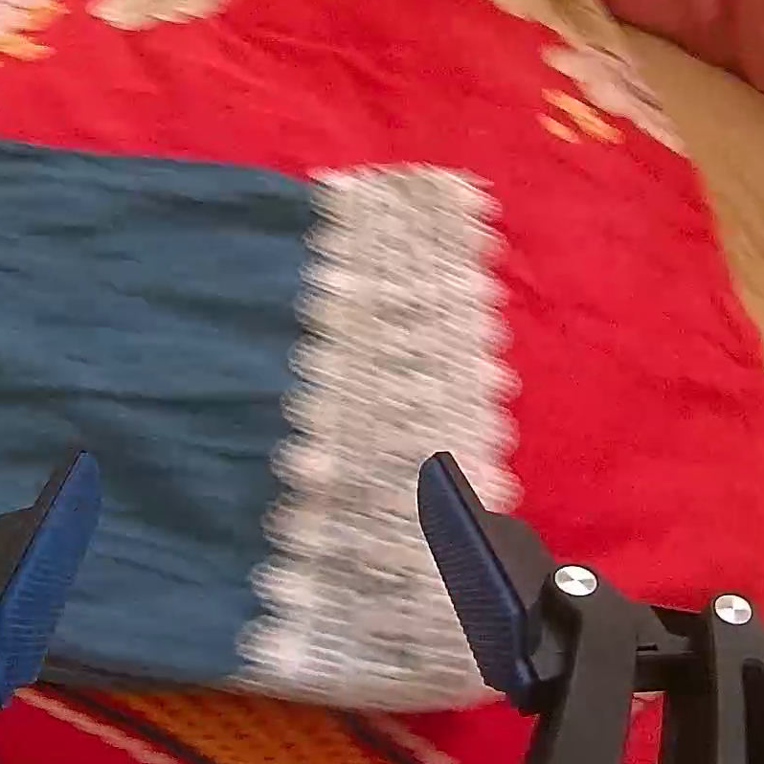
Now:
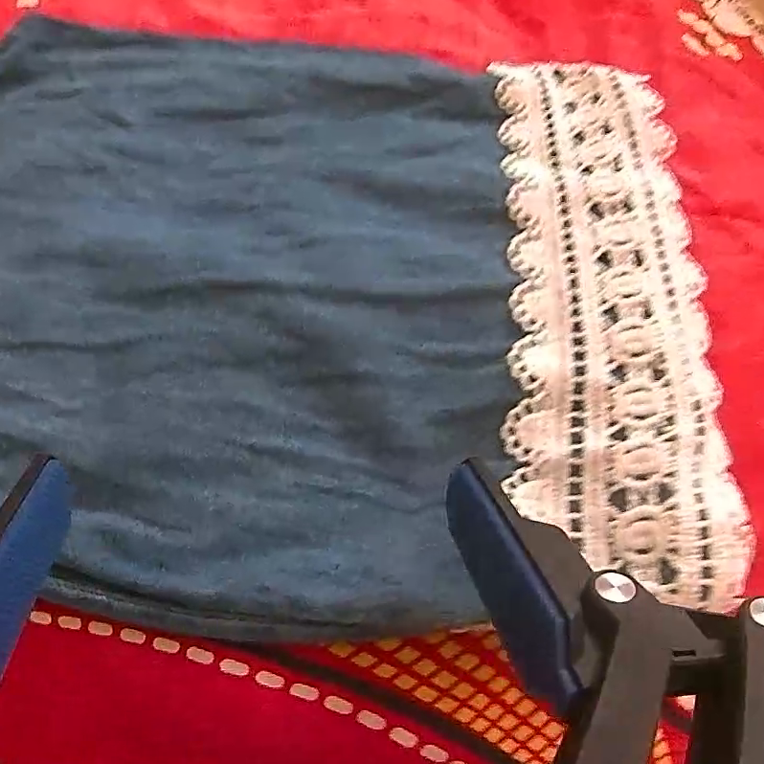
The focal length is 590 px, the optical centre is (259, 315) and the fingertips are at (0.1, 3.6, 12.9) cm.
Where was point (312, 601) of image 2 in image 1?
[97, 651]
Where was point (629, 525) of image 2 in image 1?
[380, 614]
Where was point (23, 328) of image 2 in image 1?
out of view
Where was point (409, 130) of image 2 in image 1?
[234, 244]
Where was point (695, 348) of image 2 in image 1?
[478, 448]
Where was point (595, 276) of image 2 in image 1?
[377, 382]
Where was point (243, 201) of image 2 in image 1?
[86, 313]
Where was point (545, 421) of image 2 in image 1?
[305, 514]
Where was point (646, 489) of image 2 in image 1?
[400, 582]
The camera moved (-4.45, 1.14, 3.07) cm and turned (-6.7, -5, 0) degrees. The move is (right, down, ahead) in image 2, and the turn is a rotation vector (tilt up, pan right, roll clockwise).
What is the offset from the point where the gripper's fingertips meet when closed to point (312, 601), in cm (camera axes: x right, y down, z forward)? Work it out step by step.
Match in image 1: (97, 651)
Lens distortion: too large to triangulate
Estimated depth ≈ 12.4 cm
Right of the camera ≈ 1.2 cm
Down from the camera ≈ 6.6 cm
From the fingertips = (right, down, depth) − fingertips = (1.2, 6.6, 12.4) − (0.1, 3.6, 12.9) = (1.1, 3.0, -0.5) cm
Is that point where the fingertips would close? no
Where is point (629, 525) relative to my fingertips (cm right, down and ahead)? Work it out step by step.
Match in image 1: (380, 614)
Lens distortion: too large to triangulate
Estimated depth ≈ 11.4 cm
Right of the camera ≈ 8.9 cm
Down from the camera ≈ 5.0 cm
From the fingertips = (right, down, depth) − fingertips = (8.9, 5.0, 11.4) − (0.1, 3.6, 12.9) = (8.8, 1.4, -1.5) cm
Is that point where the fingertips would close? no
